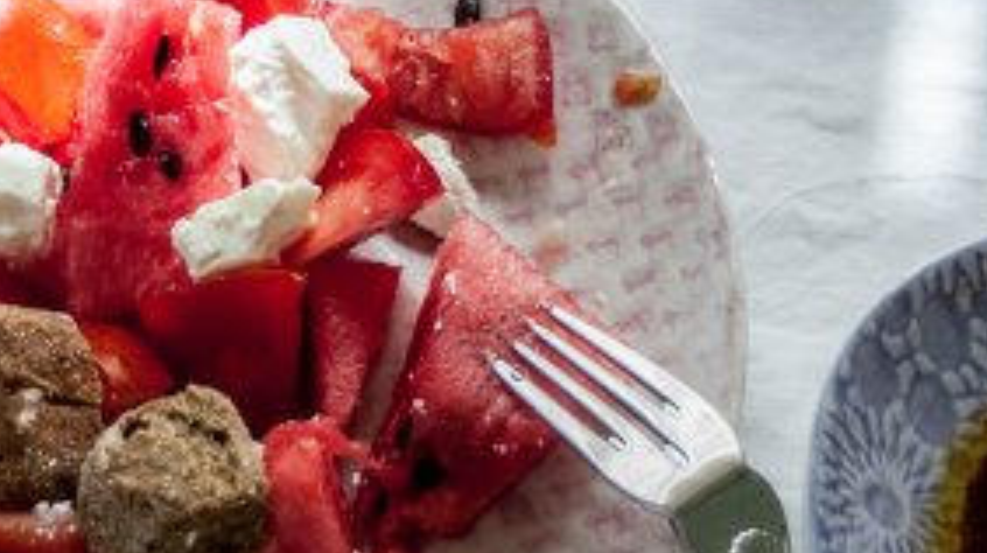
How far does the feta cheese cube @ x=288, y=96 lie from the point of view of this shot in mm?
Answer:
696 millimeters.
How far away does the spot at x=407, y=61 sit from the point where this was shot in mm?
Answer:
718 millimeters.
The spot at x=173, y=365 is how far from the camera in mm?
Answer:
687 millimeters.
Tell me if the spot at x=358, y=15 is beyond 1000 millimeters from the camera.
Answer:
No.
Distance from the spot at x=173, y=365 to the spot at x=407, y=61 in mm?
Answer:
77 millimeters.
